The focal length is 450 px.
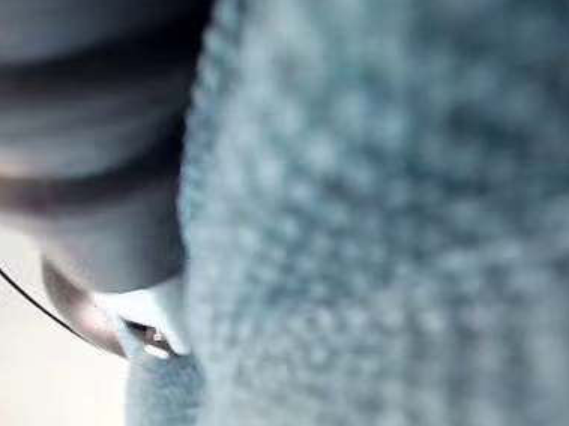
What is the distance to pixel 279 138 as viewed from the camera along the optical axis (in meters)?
0.07

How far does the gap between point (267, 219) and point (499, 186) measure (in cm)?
3.4

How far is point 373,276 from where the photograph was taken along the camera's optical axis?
0.07 meters

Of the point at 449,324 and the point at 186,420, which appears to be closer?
the point at 449,324

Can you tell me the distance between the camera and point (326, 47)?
6.2 centimetres

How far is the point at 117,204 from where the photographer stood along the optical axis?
0.276 feet

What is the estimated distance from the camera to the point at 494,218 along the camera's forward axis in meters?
0.07

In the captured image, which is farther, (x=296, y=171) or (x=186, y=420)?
(x=186, y=420)

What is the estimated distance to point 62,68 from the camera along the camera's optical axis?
0.06 meters

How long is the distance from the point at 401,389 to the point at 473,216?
0.03 m

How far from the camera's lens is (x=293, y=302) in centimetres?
7.6

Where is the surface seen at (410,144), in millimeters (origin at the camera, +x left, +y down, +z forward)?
(-18, -9, 65)

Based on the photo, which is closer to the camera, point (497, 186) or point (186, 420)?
point (497, 186)

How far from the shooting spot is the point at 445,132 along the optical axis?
2.53 inches

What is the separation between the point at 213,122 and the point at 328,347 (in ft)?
0.13

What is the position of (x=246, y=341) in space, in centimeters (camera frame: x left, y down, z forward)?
(0.7, 2.4, 8.4)

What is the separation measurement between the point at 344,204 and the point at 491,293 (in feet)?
0.08
